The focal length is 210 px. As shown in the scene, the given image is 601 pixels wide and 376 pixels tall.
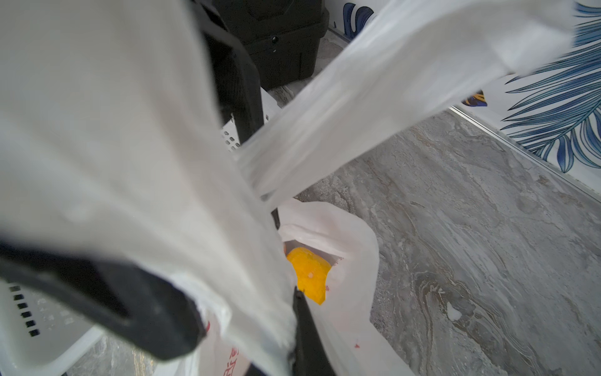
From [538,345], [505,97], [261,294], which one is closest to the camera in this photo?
[261,294]

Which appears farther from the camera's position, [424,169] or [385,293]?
[424,169]

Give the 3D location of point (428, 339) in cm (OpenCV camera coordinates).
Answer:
(18.4, 19.3, 28.0)

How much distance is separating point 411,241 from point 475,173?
182mm

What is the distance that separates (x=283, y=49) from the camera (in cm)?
35.6

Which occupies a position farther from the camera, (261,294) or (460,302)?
(460,302)

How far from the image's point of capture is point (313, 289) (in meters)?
0.258

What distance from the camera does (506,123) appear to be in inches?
16.18

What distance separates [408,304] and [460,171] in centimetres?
24.1

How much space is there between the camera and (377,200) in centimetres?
35.3

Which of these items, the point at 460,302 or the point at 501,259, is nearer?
the point at 460,302

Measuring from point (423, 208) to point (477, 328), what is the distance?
0.162m

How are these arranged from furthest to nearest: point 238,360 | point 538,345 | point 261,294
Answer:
1. point 538,345
2. point 238,360
3. point 261,294

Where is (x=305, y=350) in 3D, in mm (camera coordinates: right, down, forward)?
(4, 45, 61)

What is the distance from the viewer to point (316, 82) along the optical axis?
68 mm

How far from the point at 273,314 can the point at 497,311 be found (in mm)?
390

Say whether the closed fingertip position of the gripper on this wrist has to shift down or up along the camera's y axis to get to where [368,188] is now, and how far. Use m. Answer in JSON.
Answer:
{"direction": "up", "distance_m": 0.043}

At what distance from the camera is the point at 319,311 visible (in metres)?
0.079

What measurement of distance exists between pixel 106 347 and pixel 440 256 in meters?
0.478

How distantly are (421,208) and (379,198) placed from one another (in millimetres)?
70

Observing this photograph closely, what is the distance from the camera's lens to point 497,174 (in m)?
0.376

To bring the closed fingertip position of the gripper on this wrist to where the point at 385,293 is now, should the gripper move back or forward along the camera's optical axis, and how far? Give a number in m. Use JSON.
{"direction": "forward", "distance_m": 0.205}

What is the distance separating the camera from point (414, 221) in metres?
0.340

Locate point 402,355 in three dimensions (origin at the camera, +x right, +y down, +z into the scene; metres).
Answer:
(0.145, 0.208, 0.272)

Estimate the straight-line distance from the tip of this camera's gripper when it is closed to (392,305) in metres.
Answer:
0.266

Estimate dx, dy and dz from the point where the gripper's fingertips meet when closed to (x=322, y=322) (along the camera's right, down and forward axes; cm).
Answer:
(1.1, -0.5, -2.1)

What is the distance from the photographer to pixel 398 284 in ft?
0.997
